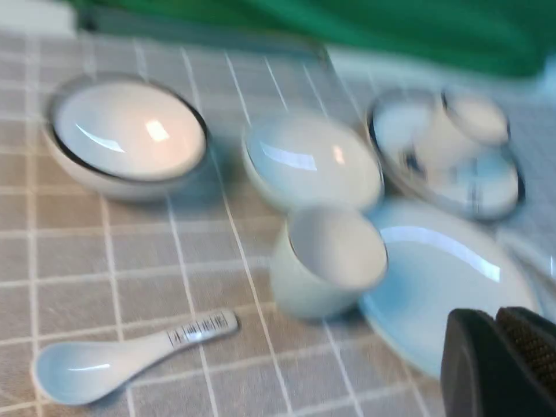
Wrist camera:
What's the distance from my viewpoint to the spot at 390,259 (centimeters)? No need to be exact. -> 44 cm.
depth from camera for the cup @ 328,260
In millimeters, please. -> 372 mm.
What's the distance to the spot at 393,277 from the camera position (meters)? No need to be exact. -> 0.43 m.
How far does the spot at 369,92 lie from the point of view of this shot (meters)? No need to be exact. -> 0.62 m.
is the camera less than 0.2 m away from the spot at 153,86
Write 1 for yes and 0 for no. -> 0
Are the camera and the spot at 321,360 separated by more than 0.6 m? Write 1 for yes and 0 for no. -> 0
